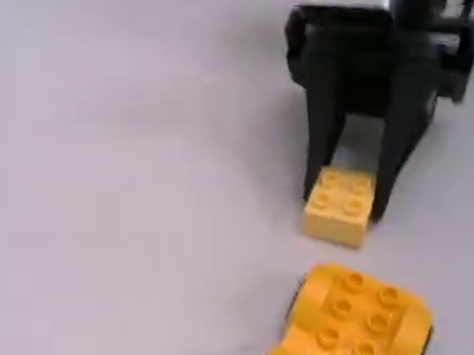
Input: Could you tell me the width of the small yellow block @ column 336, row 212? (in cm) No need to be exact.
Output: approx. 3 centimeters
